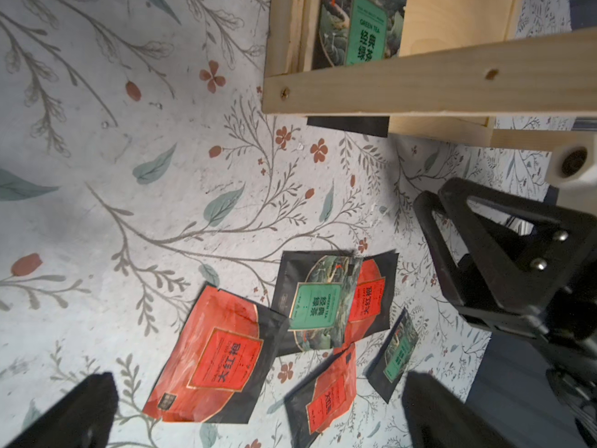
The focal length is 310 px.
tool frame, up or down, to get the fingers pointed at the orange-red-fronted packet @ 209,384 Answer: Down.
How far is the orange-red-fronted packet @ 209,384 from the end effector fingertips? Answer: Around 123 millimeters.
